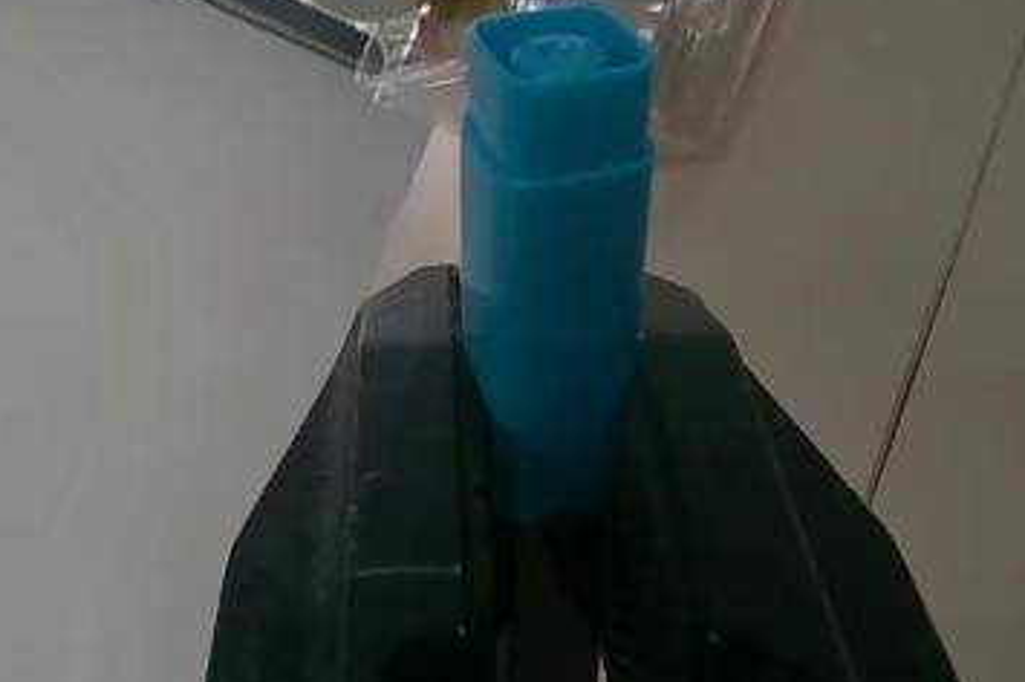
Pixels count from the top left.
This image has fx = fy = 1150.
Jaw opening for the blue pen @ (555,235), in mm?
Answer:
11mm
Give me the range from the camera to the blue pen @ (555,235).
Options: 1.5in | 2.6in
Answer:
2.6in
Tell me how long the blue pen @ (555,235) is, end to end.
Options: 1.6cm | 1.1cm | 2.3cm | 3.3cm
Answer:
3.3cm
